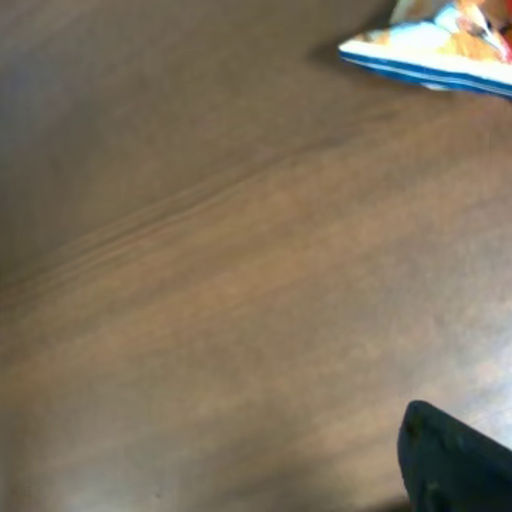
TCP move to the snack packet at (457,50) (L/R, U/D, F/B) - 20 cm to the right, 7 cm up, 31 cm forward
